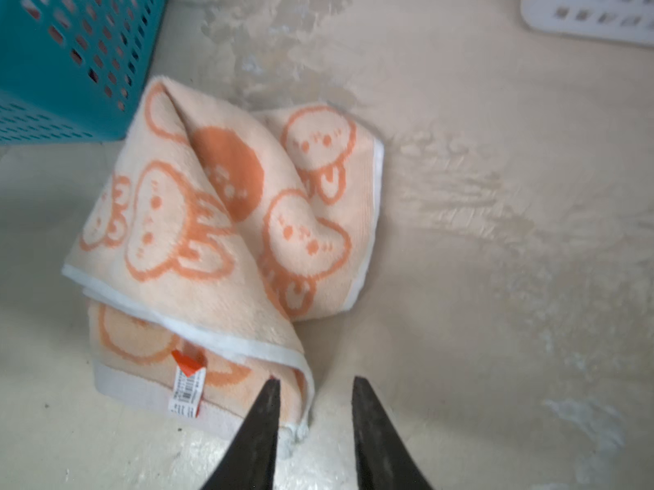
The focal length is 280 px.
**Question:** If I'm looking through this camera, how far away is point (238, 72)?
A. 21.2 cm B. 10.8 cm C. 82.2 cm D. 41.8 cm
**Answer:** A.

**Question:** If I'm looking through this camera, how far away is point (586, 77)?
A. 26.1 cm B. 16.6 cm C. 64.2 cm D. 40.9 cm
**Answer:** B.

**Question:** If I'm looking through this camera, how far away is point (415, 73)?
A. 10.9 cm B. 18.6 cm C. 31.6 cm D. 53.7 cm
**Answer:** B.

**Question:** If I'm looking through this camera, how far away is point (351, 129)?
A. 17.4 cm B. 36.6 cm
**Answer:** A.

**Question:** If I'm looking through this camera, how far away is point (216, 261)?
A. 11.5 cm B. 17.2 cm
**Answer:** A.

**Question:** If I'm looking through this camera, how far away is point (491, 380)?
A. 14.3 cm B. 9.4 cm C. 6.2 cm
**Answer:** A.

